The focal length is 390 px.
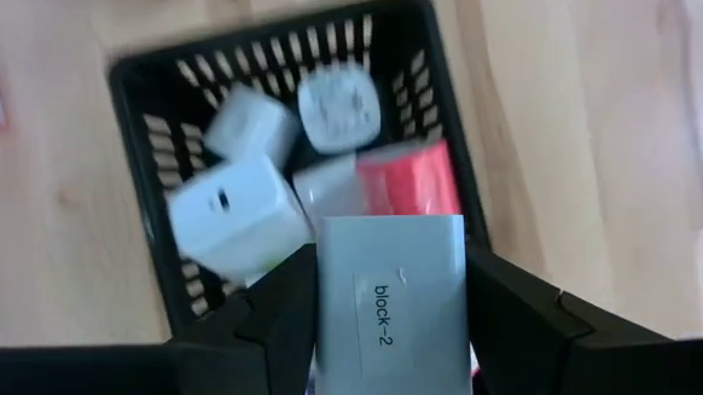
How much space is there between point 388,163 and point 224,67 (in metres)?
0.073

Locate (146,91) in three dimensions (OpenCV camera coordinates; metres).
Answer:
(-0.073, -0.038, 0.140)

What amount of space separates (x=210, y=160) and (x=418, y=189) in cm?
8.7

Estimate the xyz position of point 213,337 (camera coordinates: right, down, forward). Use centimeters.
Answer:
(-2.1, 2.2, 6.1)

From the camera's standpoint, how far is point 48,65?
18.5 centimetres

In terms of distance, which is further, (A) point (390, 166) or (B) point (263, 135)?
(B) point (263, 135)

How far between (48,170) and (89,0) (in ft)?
0.269

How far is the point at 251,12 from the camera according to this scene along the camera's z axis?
0.187m

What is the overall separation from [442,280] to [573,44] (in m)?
0.164

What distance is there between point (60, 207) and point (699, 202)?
31.2cm

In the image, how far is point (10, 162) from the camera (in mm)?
185

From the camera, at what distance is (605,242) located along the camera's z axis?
0.191 m

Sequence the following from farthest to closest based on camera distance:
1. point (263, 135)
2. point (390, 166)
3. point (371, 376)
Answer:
point (263, 135) → point (390, 166) → point (371, 376)

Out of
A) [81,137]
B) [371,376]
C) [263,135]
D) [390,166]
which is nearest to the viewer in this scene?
[371,376]

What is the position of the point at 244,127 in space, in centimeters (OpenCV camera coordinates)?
(-4.0, -2.7, 15.0)

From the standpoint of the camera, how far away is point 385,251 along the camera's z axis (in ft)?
0.299

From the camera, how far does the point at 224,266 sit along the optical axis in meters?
0.139

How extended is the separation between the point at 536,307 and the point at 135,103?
0.443 ft

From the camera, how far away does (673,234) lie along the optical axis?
191mm

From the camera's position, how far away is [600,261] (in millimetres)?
191

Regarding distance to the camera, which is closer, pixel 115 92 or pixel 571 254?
pixel 115 92

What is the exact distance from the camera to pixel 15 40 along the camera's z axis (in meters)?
0.185

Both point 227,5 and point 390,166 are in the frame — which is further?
point 227,5
